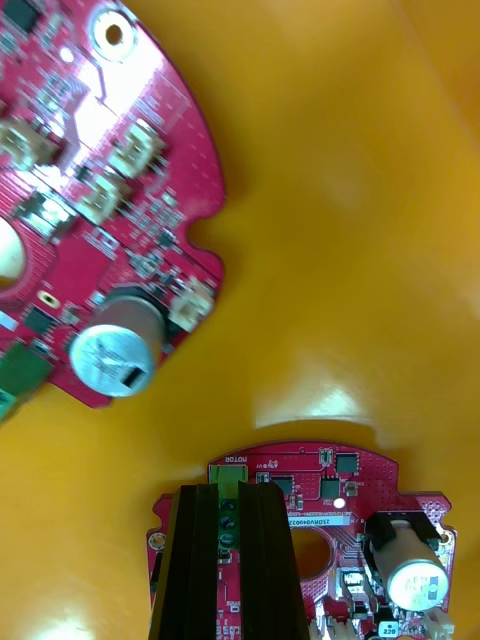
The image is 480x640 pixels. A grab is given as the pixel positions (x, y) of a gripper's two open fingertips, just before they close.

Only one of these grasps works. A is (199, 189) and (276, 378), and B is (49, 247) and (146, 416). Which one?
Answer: B

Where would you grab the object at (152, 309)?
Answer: [[42, 363], [277, 272]]

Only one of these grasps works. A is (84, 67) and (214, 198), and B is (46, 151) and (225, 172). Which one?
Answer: A

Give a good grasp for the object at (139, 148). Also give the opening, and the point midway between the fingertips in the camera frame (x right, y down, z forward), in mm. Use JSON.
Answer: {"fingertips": [[73, 79], [191, 233]], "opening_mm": 33, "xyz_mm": [-17, -27, 72]}

